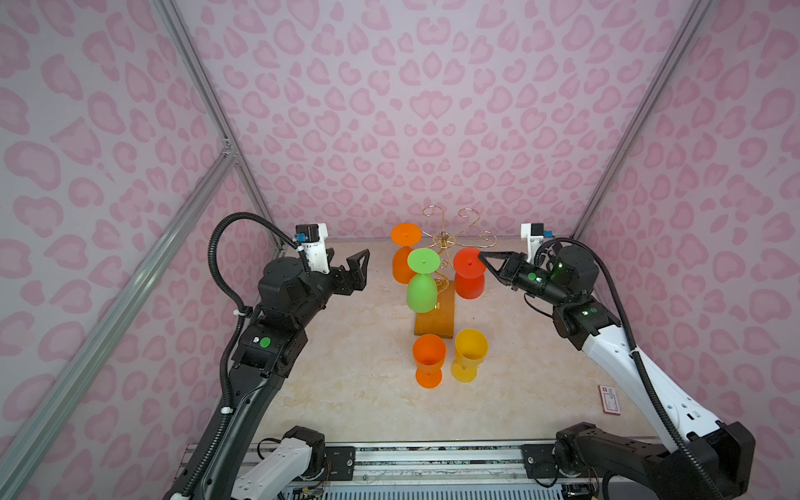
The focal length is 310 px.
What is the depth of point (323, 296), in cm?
54.9
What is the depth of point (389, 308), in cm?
103.6
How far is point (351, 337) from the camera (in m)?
0.970
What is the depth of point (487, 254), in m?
0.692
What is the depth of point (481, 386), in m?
0.869
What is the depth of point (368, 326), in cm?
99.1
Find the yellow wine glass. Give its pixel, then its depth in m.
(471, 348), 0.835 m
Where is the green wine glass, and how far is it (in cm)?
(423, 288), 76.2 cm
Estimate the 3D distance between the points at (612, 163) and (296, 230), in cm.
99.9
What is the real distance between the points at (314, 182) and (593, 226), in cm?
103.0
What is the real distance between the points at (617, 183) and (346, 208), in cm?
92.9
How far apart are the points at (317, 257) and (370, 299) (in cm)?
51.5
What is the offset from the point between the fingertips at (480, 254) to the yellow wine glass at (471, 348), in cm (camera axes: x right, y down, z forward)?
0.3, 24.5, 13.1
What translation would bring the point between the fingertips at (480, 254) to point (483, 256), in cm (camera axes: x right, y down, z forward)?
0.6, 0.4, -0.8
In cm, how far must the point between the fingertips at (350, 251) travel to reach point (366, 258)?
5.2
